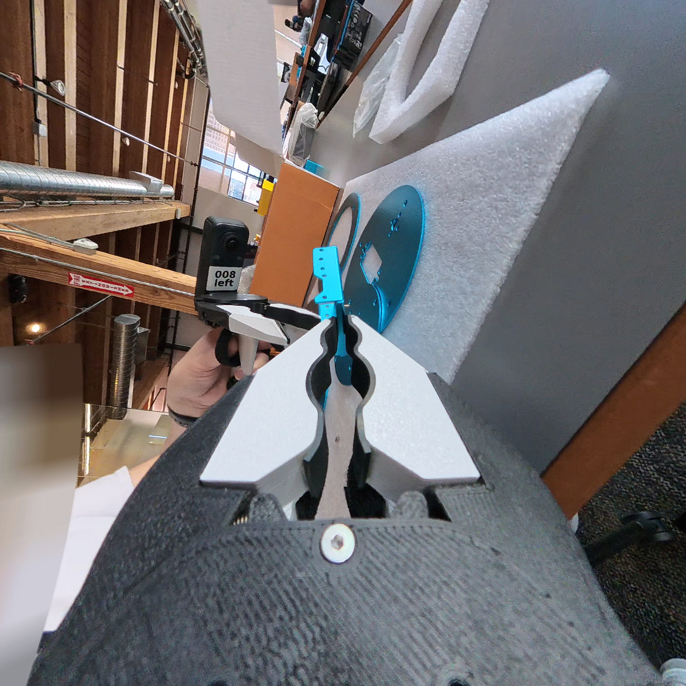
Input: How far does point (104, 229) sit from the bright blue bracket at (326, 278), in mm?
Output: 5208 mm
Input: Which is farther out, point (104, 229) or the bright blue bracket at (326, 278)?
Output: Point (104, 229)
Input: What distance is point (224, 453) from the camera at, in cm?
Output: 7.0 cm
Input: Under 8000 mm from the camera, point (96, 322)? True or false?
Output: True
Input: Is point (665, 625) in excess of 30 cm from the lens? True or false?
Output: True
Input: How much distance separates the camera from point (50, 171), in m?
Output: 2.900 m
